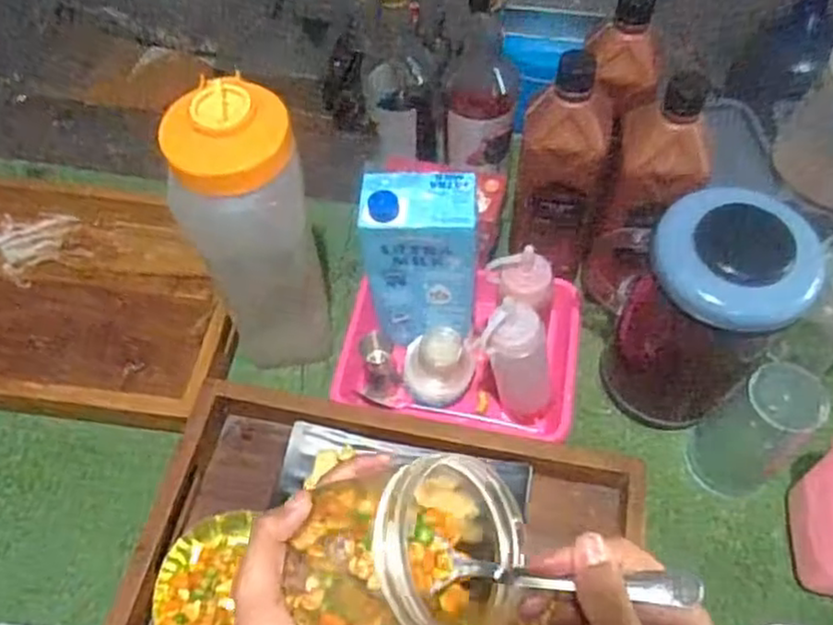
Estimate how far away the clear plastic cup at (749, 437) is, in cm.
59.2
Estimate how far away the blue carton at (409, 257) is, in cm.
62.9
